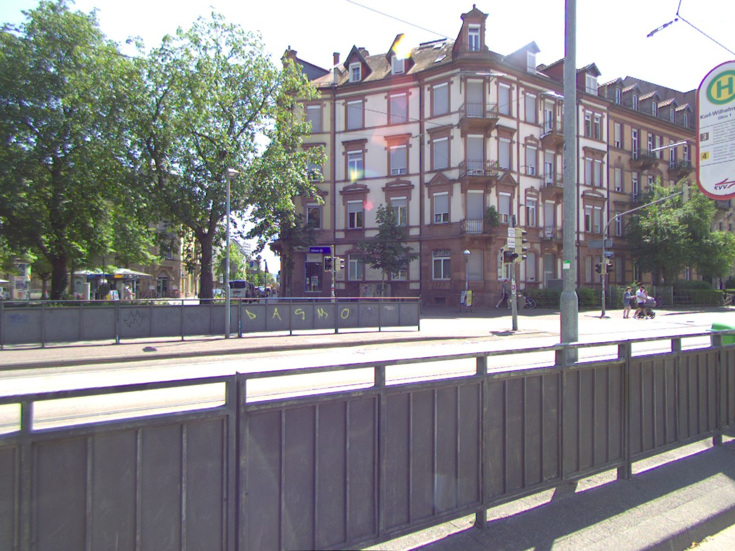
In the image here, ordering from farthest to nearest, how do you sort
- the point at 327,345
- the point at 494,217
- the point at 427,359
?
the point at 494,217
the point at 327,345
the point at 427,359

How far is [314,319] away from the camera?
1274 centimetres

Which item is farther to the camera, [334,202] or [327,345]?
[334,202]

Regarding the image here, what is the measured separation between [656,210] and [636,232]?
86.0 inches

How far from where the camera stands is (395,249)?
28.3 m

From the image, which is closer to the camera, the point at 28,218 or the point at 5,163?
the point at 5,163

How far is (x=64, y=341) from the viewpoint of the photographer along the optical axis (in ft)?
31.9

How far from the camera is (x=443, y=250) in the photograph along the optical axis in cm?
3133

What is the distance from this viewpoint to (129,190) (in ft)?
51.1

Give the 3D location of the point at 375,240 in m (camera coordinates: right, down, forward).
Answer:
(0.54, -2.43, 33.24)

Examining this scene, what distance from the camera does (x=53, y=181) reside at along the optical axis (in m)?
16.6

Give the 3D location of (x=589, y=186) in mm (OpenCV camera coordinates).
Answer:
(17508, -6780, 36783)

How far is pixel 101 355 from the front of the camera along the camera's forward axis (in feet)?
27.1

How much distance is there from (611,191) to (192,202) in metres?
34.0

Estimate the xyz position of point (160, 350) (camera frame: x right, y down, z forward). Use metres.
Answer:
(-4.13, 1.44, 8.80)

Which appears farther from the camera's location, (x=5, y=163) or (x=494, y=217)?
(x=494, y=217)

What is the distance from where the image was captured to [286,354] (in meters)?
9.46

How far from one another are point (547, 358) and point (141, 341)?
874 centimetres

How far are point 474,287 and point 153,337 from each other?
76.4 ft

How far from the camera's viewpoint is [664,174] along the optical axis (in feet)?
142

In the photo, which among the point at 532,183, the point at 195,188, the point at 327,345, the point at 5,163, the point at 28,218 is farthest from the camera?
the point at 532,183

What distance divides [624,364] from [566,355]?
4.08 ft

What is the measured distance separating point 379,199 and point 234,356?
25302mm
